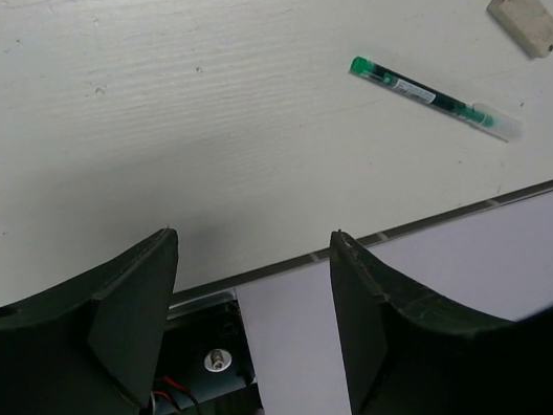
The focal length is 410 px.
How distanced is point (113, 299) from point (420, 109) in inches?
9.39

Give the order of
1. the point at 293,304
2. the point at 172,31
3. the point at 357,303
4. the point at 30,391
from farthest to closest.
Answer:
the point at 293,304
the point at 172,31
the point at 357,303
the point at 30,391

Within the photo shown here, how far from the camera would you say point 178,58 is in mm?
218

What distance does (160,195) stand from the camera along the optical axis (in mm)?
243

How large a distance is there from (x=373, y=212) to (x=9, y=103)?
9.00 inches

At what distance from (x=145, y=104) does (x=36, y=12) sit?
0.07 meters

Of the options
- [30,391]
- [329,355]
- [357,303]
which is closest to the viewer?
[30,391]

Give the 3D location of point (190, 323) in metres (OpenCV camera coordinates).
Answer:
(-0.058, 0.077, 0.277)

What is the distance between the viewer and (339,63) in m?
0.24

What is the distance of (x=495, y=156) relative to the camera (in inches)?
11.93

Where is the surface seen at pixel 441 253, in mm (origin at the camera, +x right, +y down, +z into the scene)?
(127, 35, 319)

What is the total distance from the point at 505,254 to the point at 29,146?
0.35 meters

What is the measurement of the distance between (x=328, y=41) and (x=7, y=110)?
0.18 metres

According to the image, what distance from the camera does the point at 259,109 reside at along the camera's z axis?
241 millimetres

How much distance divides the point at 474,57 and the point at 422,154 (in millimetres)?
71

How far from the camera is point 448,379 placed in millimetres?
55

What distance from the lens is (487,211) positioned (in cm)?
31.7

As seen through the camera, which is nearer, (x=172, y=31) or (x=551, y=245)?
(x=172, y=31)

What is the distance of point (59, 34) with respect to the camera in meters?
0.20

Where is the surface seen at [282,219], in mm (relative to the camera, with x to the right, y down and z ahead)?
(4, 8, 272)

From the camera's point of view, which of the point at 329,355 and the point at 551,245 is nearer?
the point at 329,355

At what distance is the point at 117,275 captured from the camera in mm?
100
